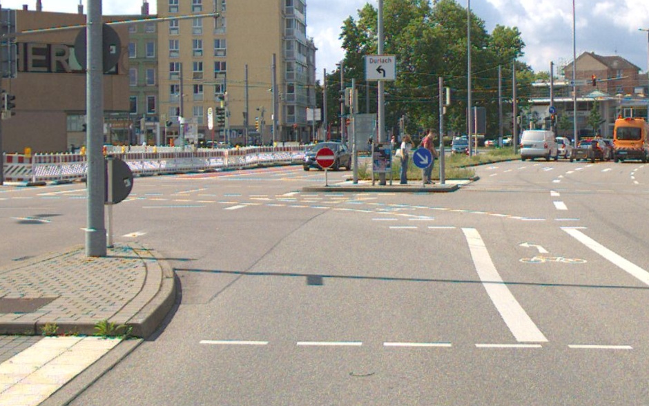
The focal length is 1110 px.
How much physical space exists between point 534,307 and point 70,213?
14.3m

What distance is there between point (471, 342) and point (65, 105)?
50.4 m

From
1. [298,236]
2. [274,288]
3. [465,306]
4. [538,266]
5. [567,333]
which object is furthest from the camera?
[298,236]

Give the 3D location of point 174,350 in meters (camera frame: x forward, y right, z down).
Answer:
(8.44, -1.10, 1.03)

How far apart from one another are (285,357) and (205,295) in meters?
3.45

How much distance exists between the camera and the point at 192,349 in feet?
27.9

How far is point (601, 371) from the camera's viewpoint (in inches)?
296

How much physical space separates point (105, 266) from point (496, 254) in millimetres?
5480

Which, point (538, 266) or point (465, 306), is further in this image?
point (538, 266)

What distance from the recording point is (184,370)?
7.69m

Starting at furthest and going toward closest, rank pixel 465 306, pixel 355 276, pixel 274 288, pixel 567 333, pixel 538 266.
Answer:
pixel 538 266 > pixel 355 276 > pixel 274 288 > pixel 465 306 > pixel 567 333

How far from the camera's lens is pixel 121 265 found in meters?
13.0

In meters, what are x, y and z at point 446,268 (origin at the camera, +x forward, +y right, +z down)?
(13.97, 1.53, 0.78)

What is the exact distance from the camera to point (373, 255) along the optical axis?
50.2 ft

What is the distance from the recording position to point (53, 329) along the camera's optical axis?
882 cm

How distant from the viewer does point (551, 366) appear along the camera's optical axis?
306 inches

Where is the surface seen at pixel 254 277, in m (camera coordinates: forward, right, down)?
(12.88, -0.79, 0.80)

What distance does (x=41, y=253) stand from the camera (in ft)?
50.9

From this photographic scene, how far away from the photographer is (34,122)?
55753 millimetres

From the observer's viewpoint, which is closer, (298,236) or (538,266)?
(538,266)

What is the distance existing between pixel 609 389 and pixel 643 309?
3658 millimetres

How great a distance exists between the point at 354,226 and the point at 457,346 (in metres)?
11.4

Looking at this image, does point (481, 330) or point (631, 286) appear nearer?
point (481, 330)
